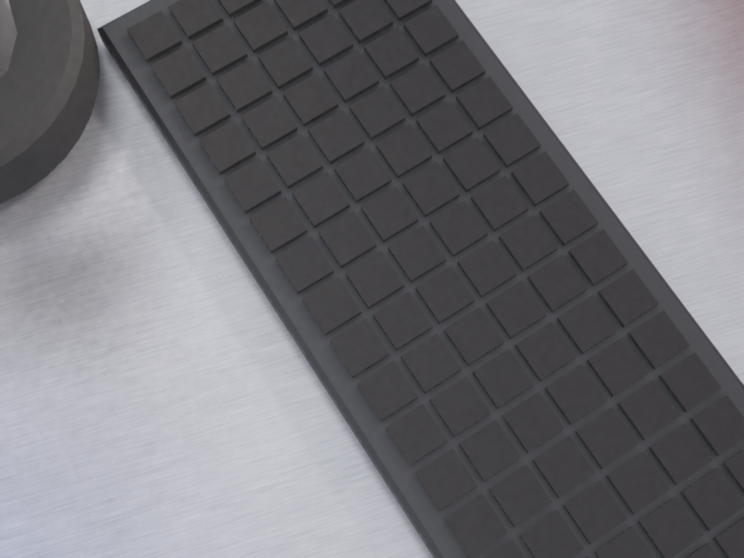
**Is pixel x=720, y=36 set back farther from the camera than pixel x=702, y=480? Reply YES or NO.**
YES.

**Pixel x=393, y=437 from pixel x=220, y=30, distance?**
~177 mm.

**How far does pixel x=220, y=30 lie from the point of view of this shot?**
~448 mm.

**Is the keyboard at x=449, y=276 at less than 300 mm from the camera? Reply YES or NO.**
NO.

**What's the depth to pixel x=639, y=196?**
~448 mm.

